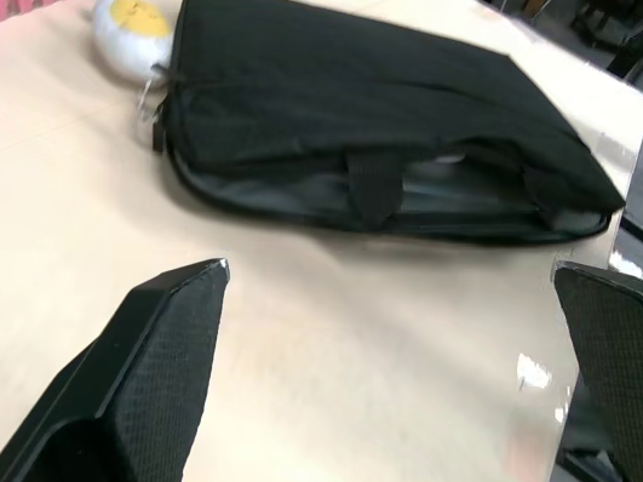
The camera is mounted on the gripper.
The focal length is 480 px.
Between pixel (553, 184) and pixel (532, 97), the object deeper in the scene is pixel (532, 97).
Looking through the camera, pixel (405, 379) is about 10.2 inches away.
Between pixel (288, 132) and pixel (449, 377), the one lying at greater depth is pixel (288, 132).
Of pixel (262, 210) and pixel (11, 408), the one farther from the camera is pixel (262, 210).
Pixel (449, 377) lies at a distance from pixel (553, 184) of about 7.3 inches.
